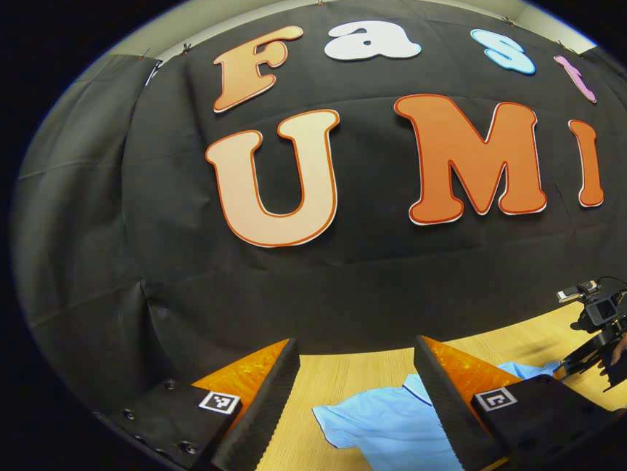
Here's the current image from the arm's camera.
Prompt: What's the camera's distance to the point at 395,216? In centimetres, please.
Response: Around 46.5 cm.

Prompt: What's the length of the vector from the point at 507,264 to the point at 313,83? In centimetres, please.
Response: Around 70.8 cm.

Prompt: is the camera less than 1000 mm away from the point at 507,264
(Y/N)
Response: Y.

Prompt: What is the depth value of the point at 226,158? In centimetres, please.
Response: Around 57.0 cm.

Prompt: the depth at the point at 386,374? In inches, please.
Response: Around 17.8 in.

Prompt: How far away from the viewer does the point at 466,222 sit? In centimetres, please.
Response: Around 42.1 cm.

